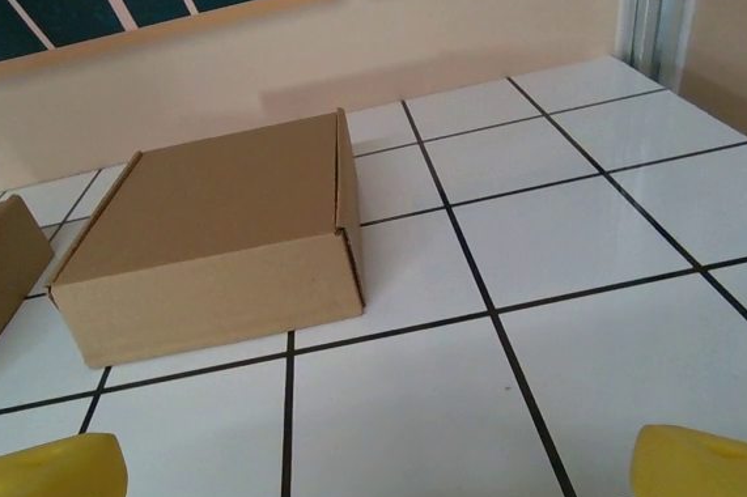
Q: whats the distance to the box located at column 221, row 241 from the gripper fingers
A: 176 mm
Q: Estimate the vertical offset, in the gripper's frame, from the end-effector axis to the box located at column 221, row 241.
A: down by 27 mm
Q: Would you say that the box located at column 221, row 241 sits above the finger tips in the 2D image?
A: yes
